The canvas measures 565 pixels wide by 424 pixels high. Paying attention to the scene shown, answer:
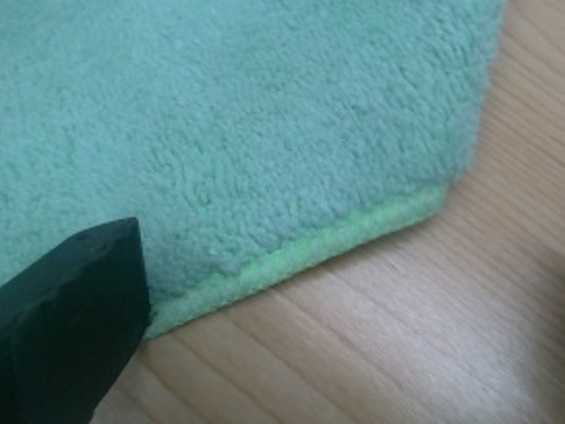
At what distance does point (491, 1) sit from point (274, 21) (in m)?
0.053

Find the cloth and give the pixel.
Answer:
(199, 94)

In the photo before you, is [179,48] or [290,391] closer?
[290,391]

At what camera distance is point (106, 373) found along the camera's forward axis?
0.245 ft

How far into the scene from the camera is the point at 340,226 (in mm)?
89

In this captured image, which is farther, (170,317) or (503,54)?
(503,54)

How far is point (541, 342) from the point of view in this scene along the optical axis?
8.9 centimetres

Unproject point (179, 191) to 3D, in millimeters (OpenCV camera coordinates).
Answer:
(-21, -4, 96)

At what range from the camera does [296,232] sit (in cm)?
8.9

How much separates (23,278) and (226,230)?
0.116ft

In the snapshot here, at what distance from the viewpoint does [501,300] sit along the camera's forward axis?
93 mm

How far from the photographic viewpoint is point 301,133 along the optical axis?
0.097m

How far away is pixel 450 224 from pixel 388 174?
0.023 m

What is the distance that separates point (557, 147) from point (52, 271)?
0.111 meters

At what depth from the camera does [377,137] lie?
0.306ft

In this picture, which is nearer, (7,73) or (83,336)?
(83,336)

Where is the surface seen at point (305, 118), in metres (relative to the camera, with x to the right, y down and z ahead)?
(0.005, -0.020, 0.098)

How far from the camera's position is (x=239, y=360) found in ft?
0.308
